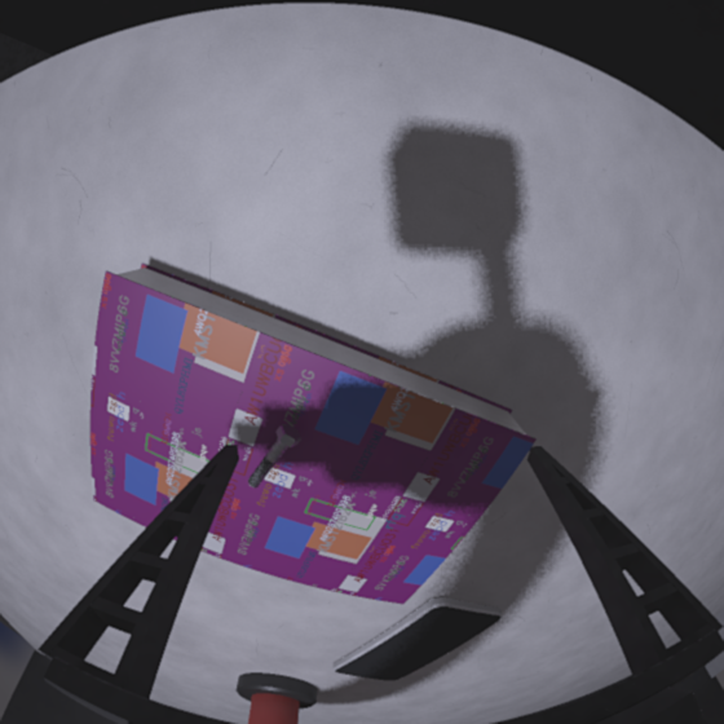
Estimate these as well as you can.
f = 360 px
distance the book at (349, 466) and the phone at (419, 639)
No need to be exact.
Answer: Approximately 20 centimeters.
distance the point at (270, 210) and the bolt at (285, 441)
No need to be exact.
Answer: Approximately 9 centimeters.
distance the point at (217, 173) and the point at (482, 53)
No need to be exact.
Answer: Approximately 12 centimeters.
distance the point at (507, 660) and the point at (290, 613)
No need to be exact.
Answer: Approximately 26 centimeters.
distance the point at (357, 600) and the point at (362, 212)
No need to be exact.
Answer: Approximately 23 centimeters.
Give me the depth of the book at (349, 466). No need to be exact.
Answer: Approximately 13 centimeters.
